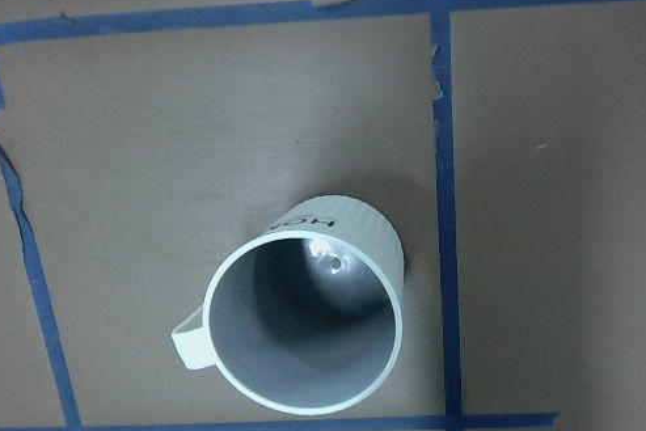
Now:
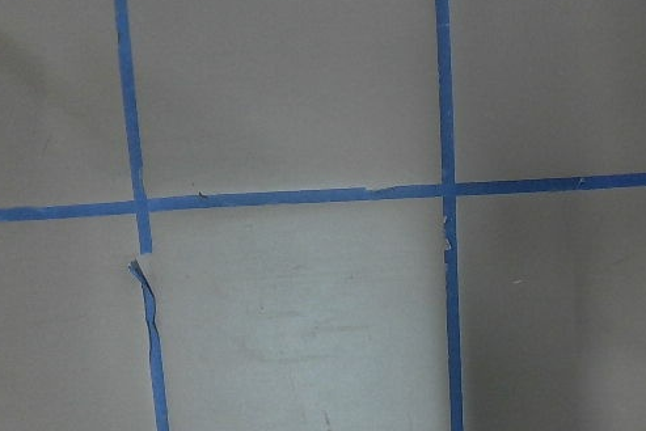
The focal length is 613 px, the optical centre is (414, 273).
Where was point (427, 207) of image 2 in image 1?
[407, 31]
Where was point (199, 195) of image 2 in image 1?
[63, 18]
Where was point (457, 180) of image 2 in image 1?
out of view
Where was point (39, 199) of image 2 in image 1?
out of view
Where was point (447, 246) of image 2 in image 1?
[437, 94]
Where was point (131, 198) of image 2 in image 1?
out of view
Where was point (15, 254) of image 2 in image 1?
out of view
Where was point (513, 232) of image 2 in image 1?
[536, 70]
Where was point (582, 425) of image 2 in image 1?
[623, 348]
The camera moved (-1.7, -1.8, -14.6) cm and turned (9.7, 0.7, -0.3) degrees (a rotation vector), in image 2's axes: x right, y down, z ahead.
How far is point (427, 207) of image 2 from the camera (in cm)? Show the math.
Same point in image 1: (407, 31)
Lens distortion: small
Corrected for the turn = (407, 31) rotated by (-9.7, -0.7, 0.3) degrees = (401, 144)
Parallax in y = 144 − 207 = -63 px
Pixels from centre = 144 − 273 = -129 px
Depth = (focal length × move down − pixels from centre × move ahead) / parallax = (613 × (-1.8) − (-129) × (-14.6)) / (-63) = (-1103.4 − 1883.4) / (-63) = -2986.8 / (-63) = 47.4 cm
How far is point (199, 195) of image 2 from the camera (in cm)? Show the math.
Same point in image 1: (63, 18)
Lens distortion: small
Corrected for the turn = (63, 18) rotated by (-9.7, -0.7, 0.3) degrees = (73, 130)
Parallax in x = 73 − 199 = -126 px
Pixels from centre = 73 − 414 = -341 px
Depth = (focal length × move right − pixels from centre × move ahead) / parallax = (613 × (-1.7) − (-341) × (-14.6)) / (-126) = (-1042.1 − 4978.6) / (-126) = -6020.7 / (-126) = 47.8 cm
